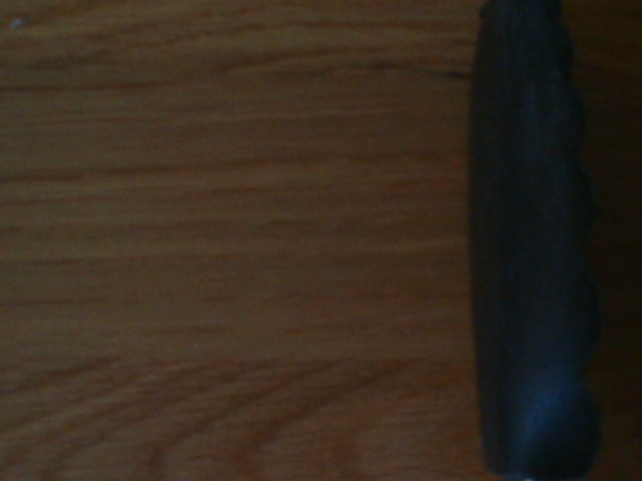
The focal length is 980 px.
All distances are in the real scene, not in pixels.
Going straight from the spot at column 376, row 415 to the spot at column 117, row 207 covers 2.1 inches.
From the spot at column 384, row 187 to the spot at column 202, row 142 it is 1.2 inches.
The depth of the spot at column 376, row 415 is 6.2 inches.
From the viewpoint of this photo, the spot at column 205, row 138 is 6.5 inches away.
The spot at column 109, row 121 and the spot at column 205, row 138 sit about 0.6 inches from each other.
